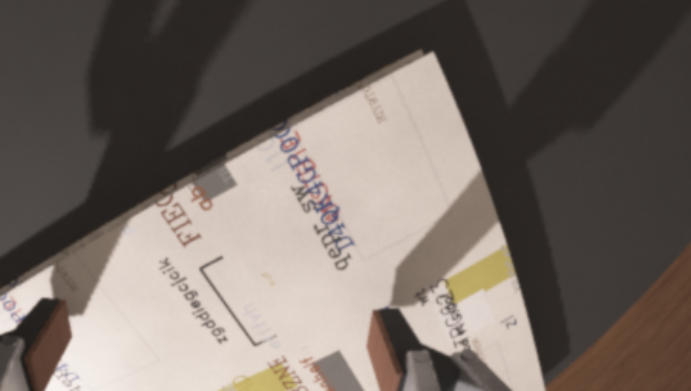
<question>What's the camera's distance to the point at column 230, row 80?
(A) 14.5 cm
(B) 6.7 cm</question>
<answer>A</answer>
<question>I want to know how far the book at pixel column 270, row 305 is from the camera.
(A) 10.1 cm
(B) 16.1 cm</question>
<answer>B</answer>
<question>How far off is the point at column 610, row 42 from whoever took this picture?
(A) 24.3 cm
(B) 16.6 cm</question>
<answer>B</answer>
